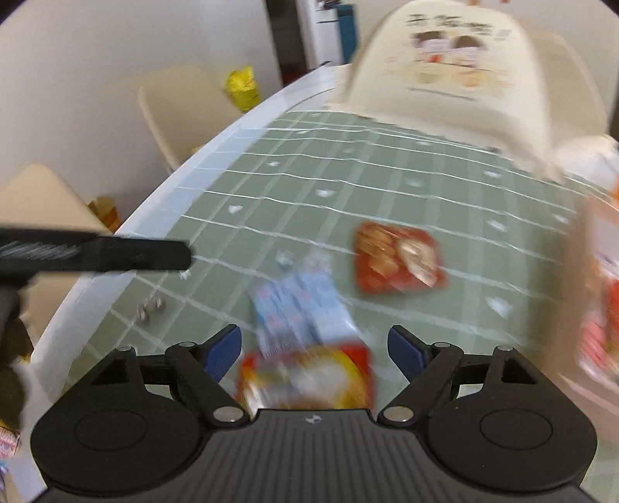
What's the camera depth reading for the red-and-yellow packet at (306,381)?
1) 30 centimetres 2) 47 centimetres 3) 75 centimetres 4) 19 centimetres
4
What is the depth value of the red packet at (397,257)?
1) 17 centimetres 2) 23 centimetres
2
Depth of the spot at pixel (301,110) from the viewer?
1) 104 centimetres 2) 73 centimetres 3) 51 centimetres
3
Which has the larger distance to the camera, the spot at pixel (505,52) or the spot at pixel (250,41)?
1) the spot at pixel (250,41) 2) the spot at pixel (505,52)
1
need distance the red packet at (397,257) to the red-and-yellow packet at (306,381)
1) 3 centimetres 2) 8 centimetres 3) 12 centimetres 4) 5 centimetres
3
Camera distance of the spot at pixel (408,146)?
1) 37 centimetres 2) 62 centimetres
1
